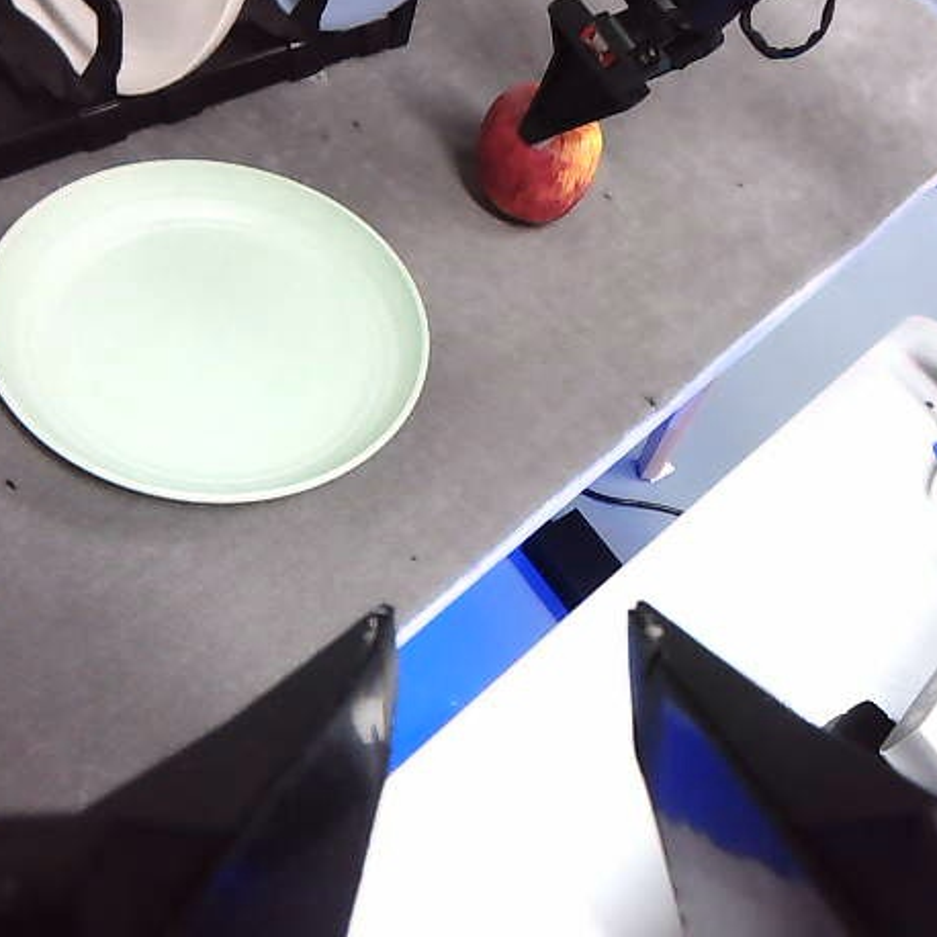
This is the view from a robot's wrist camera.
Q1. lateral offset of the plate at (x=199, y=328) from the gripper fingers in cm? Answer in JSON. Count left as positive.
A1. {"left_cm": 15.1}

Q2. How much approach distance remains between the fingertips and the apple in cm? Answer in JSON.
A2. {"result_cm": 43.5}

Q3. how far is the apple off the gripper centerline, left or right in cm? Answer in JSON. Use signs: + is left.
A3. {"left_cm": -1.3}

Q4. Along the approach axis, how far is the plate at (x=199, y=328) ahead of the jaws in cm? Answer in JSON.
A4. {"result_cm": 32.7}

